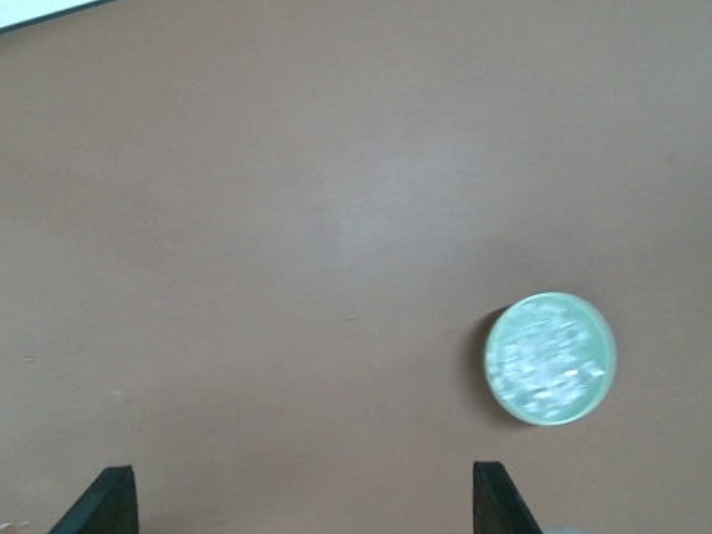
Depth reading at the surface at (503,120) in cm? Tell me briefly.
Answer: Looks like 64.4 cm.
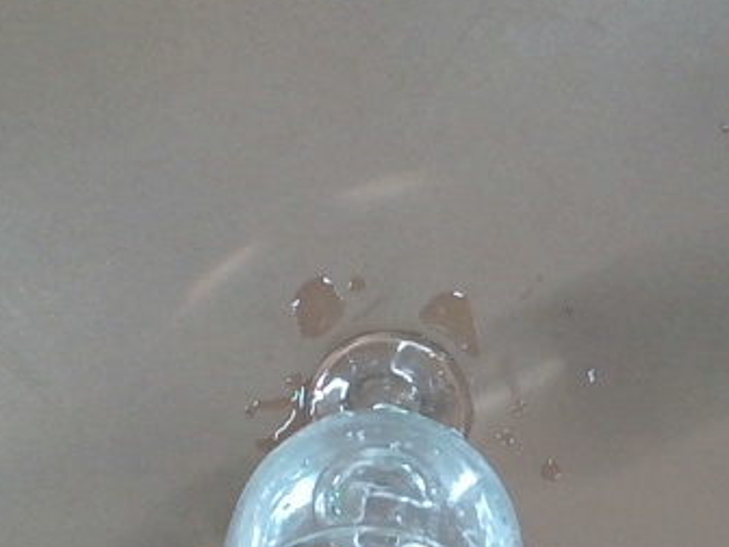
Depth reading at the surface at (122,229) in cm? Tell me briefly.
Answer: Looks like 35.9 cm.
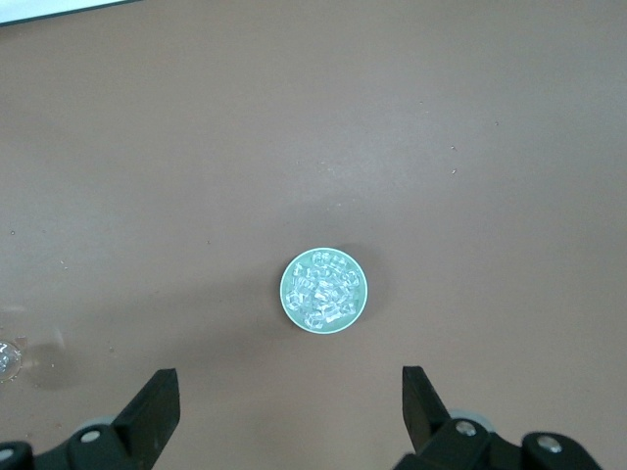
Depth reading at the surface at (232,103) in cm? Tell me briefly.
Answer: Looks like 61.2 cm.
